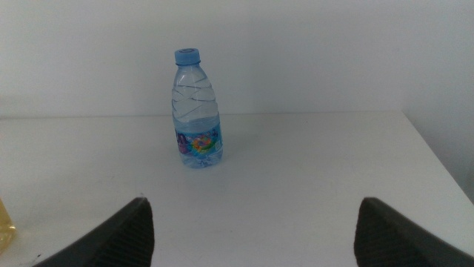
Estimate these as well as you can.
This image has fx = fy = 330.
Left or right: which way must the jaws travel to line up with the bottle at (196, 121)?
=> Left
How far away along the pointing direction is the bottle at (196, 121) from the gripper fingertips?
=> 32.9 cm
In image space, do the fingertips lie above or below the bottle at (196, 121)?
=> Below
